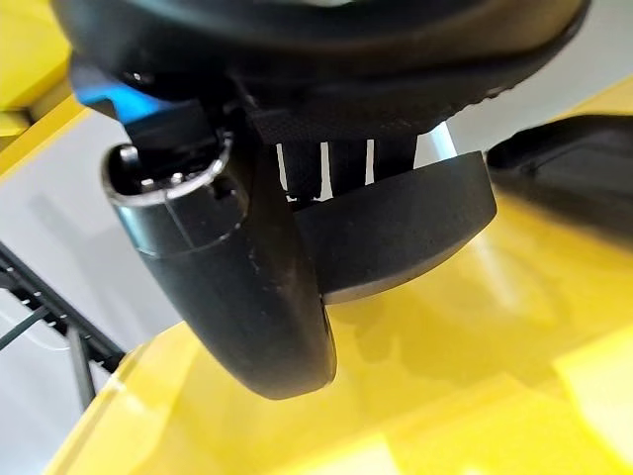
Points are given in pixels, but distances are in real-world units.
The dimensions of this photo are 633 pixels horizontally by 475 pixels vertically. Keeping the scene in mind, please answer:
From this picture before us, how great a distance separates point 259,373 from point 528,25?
87 mm

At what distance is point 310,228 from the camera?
0.275 ft

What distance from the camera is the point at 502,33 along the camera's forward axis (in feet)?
0.158

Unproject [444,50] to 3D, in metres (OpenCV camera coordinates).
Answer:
(0.021, -0.033, 0.050)

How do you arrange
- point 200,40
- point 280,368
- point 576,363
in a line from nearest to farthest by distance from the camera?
1. point 200,40
2. point 280,368
3. point 576,363

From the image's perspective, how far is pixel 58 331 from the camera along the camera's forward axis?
627mm

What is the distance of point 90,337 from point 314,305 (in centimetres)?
75.9

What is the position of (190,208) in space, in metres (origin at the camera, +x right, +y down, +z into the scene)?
(-0.021, -0.006, 0.050)

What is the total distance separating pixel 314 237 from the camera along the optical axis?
83mm

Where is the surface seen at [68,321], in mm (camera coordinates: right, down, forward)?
(-514, 154, 622)

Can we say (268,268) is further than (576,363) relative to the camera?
No

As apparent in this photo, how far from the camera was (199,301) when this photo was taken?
0.199 feet

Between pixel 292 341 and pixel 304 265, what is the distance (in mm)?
18

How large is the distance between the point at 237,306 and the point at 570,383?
0.654 feet

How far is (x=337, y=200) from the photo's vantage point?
87 millimetres

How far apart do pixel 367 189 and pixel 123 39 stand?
64 mm

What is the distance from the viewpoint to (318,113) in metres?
0.059

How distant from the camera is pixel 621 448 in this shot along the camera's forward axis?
134 mm

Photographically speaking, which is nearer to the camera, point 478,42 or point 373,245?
point 478,42

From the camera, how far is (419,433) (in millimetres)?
182

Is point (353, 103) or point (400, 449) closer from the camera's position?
point (353, 103)

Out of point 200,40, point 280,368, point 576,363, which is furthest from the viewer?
point 576,363

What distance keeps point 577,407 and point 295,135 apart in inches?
7.90
